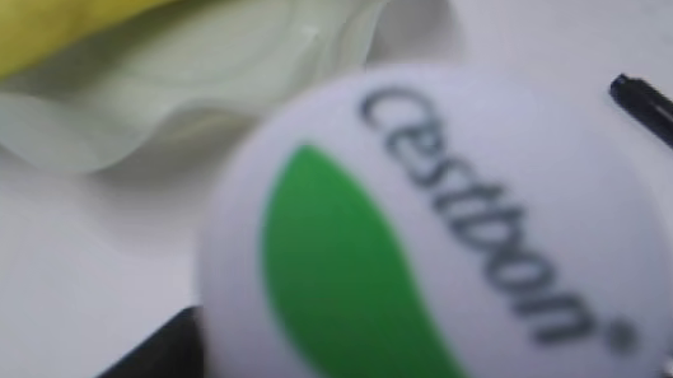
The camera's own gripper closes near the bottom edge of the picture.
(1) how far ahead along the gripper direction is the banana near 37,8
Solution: approx. 11.9 centimeters
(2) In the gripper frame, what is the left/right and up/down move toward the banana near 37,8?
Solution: left by 11.4 centimeters, then up by 5.5 centimeters
